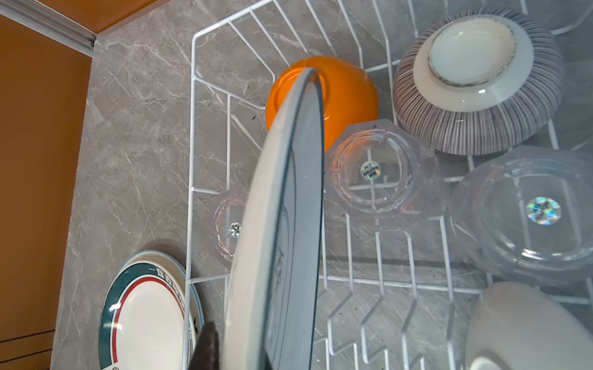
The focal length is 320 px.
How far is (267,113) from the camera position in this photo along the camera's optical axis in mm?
318

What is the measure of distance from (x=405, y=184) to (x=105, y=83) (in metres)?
0.624

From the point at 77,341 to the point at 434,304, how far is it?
1.887ft

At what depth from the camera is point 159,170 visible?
48.0cm

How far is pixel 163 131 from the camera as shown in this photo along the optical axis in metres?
0.489

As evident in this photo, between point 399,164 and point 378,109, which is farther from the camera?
point 378,109

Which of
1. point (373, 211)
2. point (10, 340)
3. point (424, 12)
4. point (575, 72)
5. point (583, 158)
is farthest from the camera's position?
point (10, 340)

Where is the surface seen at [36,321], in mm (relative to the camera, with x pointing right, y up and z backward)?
(-530, -264, -568)

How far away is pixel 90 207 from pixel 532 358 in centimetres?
62.9

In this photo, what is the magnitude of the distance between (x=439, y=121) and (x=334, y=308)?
0.637 feet

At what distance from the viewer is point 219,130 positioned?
1.437ft

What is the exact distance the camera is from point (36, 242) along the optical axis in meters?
0.564

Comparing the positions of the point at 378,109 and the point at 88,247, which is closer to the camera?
the point at 378,109

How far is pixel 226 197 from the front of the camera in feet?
0.912

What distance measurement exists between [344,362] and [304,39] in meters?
0.341

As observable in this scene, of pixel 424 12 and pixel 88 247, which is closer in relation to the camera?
pixel 424 12

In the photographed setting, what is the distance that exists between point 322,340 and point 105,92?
0.581m

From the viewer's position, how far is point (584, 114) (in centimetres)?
28.9

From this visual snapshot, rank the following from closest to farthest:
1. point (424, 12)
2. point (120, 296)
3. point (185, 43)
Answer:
point (424, 12) < point (120, 296) < point (185, 43)

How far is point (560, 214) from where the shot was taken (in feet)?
0.637

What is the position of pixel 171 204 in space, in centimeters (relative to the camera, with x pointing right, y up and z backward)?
(-19.5, -2.8, -46.2)

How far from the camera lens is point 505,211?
203mm

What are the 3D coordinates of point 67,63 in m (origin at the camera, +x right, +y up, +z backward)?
(-0.531, 0.264, -0.621)
